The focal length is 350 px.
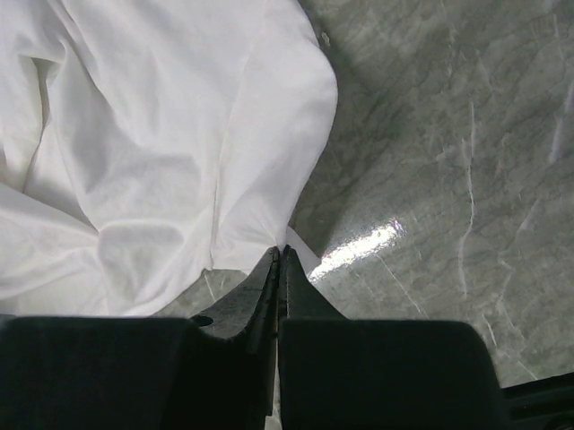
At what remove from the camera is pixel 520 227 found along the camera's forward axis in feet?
0.73

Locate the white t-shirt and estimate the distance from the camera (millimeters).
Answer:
(161, 134), 287 millimeters

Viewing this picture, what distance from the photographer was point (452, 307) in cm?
25.3

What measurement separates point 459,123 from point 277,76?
0.12m

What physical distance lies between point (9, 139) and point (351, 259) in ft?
1.22

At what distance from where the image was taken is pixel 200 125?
271 millimetres

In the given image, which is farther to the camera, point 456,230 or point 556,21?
point 456,230

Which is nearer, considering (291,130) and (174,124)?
(291,130)

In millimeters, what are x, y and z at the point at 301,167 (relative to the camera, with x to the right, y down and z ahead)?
(5, -30, 229)

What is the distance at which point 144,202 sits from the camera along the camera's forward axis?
0.979 feet

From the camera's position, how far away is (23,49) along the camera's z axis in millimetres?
274

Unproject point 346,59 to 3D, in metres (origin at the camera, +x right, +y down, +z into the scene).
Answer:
(0.034, -0.100, 0.227)

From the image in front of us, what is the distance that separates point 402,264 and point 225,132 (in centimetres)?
16.3

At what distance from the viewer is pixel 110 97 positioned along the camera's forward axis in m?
0.29

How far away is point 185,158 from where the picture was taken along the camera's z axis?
11.17 inches

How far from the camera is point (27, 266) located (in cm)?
38.8

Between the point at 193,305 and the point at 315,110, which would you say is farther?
the point at 193,305

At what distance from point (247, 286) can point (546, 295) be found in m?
0.22
